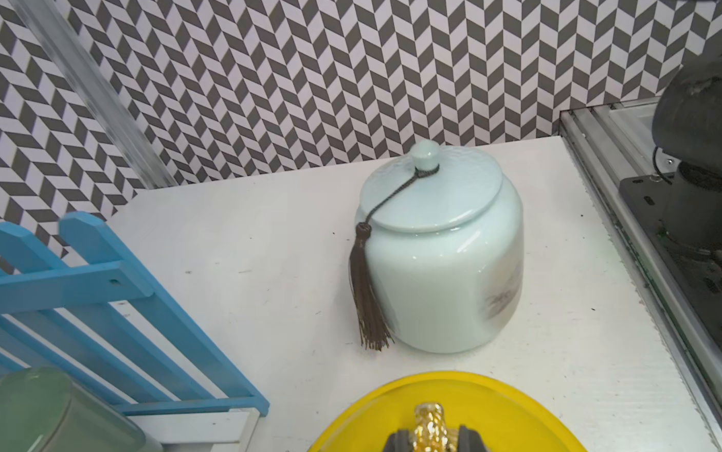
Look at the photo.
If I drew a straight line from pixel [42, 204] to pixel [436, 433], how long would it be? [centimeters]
65.2 cm.
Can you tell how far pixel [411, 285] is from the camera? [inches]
8.4 in.
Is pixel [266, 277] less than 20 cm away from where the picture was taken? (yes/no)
No.
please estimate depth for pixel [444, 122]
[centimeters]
55.5 cm.
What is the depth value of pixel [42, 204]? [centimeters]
55.0 cm.
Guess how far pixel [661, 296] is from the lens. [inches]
9.4 in.
